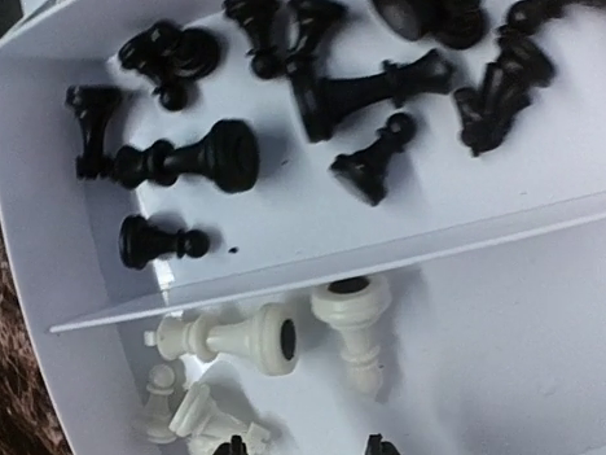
Find which of the spot at (228,210) and the spot at (448,86) lies farther from the camera. Answer in JSON.
=> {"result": "spot at (228,210)"}
which is nearer, the spot at (29,397) or the spot at (273,324)
Answer in JSON.
=> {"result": "spot at (273,324)"}
Where along the depth axis is the spot at (43,152), counting from the camera? I need it in cm. Answer in JSON.
=> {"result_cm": 11.4}
Depth check: is the spot at (492,193) in front of the spot at (143,386) from the camera's point of view? Answer in JSON.
=> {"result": true}
